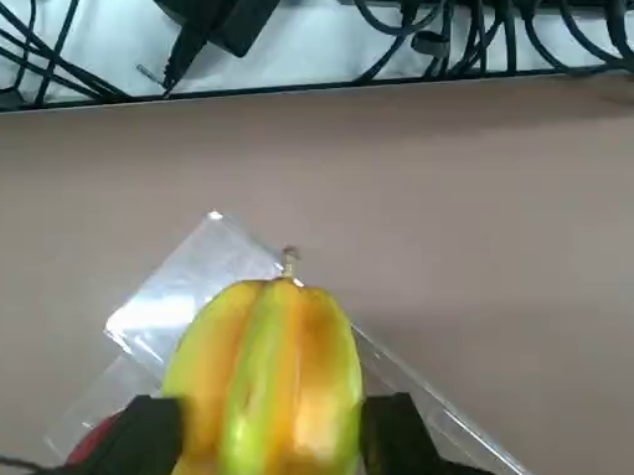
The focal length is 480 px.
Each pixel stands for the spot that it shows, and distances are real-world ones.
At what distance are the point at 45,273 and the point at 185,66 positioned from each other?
0.616 feet

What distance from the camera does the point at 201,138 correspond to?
370mm

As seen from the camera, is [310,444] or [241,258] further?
[241,258]

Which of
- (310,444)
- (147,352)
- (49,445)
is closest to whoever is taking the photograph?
(310,444)

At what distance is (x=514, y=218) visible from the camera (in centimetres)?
37.1

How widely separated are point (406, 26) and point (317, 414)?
0.29m

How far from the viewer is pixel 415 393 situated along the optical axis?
349 millimetres

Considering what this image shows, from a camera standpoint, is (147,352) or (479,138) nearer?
(147,352)

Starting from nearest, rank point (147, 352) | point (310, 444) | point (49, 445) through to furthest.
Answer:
point (310, 444) < point (147, 352) < point (49, 445)

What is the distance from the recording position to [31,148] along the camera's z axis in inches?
14.31

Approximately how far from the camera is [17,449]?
332 millimetres

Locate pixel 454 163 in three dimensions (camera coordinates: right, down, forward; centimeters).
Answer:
(10.6, -5.7, 37.6)

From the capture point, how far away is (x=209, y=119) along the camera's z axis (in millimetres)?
372

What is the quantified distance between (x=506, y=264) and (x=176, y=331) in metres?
0.26

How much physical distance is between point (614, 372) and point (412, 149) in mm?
226

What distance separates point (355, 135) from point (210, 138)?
0.11 metres

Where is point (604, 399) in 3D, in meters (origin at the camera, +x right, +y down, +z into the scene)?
(0.213, 0.121, 0.353)

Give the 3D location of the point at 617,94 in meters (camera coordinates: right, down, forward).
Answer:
(0.238, -0.113, 0.389)

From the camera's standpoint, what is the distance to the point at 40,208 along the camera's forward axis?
35.7 cm

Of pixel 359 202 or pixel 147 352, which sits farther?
pixel 359 202

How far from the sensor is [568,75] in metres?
0.39

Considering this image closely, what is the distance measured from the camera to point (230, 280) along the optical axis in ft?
0.67

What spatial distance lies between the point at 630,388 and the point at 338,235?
0.25 meters
